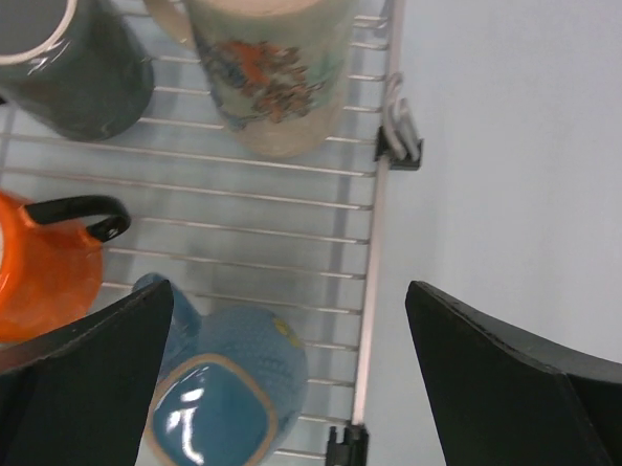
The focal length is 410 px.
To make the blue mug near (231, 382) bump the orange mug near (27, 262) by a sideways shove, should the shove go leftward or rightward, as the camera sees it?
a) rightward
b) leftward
b
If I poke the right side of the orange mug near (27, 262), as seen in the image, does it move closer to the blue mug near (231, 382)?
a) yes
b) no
b
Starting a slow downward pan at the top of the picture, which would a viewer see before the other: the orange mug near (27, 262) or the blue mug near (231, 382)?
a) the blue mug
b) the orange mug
b
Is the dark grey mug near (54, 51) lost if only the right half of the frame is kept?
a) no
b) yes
b
